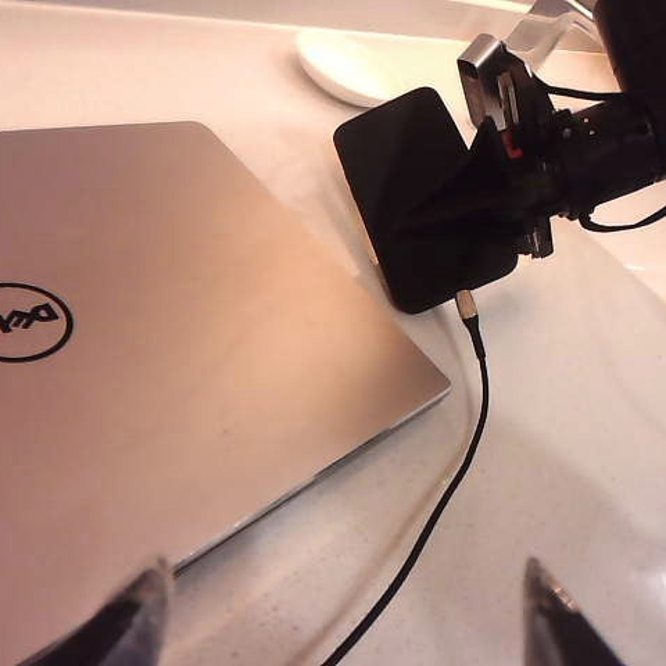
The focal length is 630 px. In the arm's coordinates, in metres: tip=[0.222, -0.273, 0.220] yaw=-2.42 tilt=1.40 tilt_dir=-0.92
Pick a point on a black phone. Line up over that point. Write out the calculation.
Black phone: pixel (411, 182)
Where the gripper would land: below the picture
Error right in the picture ≈ 0.044 m
Error up in the picture ≈ 0.313 m
Picture right, in the arm's axes = (cos(yaw), sin(yaw)) = (cos(-2.42), sin(-2.42)) = (-0.751, -0.661)
Picture up, in the arm's axes = (-sin(yaw), cos(yaw)) = (0.661, -0.751)
Move = error right * picture right + error up * picture up = 0.044 * (-0.751, -0.661) + 0.313 * (0.661, -0.751) = (0.174, -0.264) m
Goal = tip + move = (0.222, -0.273) + (0.174, -0.264) = (0.396, -0.537) m
Length of the move = sqrt(0.174^2 + (-0.264)^2) = 0.316 m
Lined up before moving (within 0.02 m)? 0.316 >= 0.02, so no
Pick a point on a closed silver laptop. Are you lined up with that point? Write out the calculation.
Closed silver laptop: pixel (128, 348)
Where the gripper would land: below the picture
Error right in the picture ≈ -0.065 m
Error up in the picture ≈ 0.143 m
Picture right, in the arm's axes = (cos(yaw), sin(yaw)) = (cos(-2.42), sin(-2.42)) = (-0.751, -0.661)
Picture up, in the arm's axes = (-sin(yaw), cos(yaw)) = (0.661, -0.751)
Move = error right * picture right + error up * picture up = -0.065 * (-0.751, -0.661) + 0.143 * (0.661, -0.751) = (0.143, -0.064) m
Goal = tip + move = (0.222, -0.273) + (0.143, -0.064) = (0.365, -0.337) m
Length of the move = sqrt(0.143^2 + (-0.064)^2) = 0.157 m
Lined up (within 0.02 m)? 0.157 >= 0.02, so no
